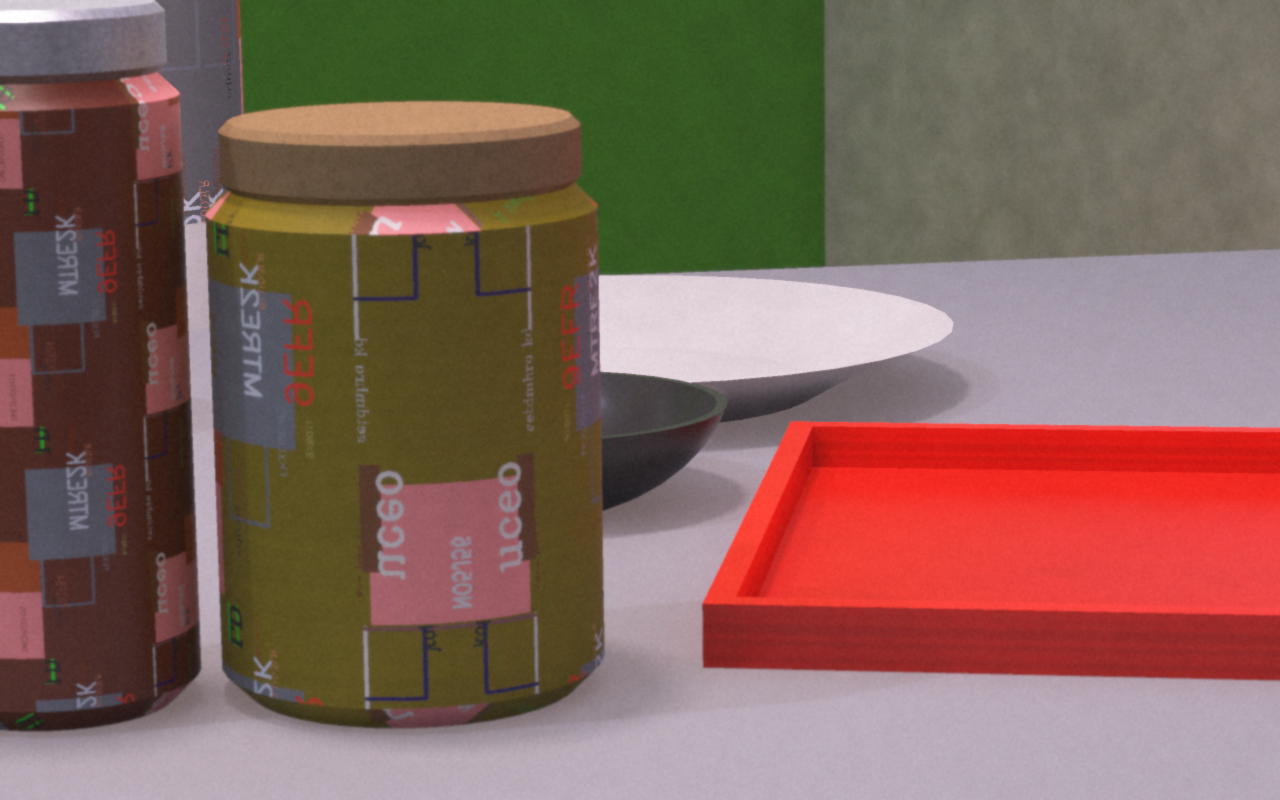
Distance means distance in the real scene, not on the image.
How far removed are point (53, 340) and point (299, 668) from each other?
8.7cm

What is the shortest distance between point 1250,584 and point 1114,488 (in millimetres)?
117

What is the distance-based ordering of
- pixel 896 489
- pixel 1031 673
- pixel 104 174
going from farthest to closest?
pixel 896 489
pixel 1031 673
pixel 104 174

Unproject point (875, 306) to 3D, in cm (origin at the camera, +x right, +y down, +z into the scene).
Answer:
(8.2, -3.2, 115.6)

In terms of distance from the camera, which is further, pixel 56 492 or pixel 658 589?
pixel 658 589

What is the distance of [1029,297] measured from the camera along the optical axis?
130.1cm

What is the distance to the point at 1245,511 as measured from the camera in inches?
35.49

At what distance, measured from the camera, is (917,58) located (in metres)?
4.194

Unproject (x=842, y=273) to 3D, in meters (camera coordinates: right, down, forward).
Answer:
(0.083, -0.052, 1.372)

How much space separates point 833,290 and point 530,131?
19.13 inches

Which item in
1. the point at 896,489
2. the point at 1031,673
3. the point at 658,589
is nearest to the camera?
the point at 1031,673

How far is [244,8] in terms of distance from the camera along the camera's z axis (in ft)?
12.759

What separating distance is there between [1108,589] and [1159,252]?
308.6 cm

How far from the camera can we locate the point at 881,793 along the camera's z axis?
2.179ft

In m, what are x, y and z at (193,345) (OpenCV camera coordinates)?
(-0.162, -0.020, 1.214)

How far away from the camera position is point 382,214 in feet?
2.271

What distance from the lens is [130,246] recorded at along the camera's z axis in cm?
70.1

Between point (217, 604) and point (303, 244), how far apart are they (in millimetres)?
160

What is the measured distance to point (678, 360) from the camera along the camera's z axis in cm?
114.5

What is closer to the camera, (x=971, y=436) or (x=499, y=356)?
(x=499, y=356)

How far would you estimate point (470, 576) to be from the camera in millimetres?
705

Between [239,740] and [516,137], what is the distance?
0.461 ft

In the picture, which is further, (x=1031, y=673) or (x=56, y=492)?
(x=1031, y=673)
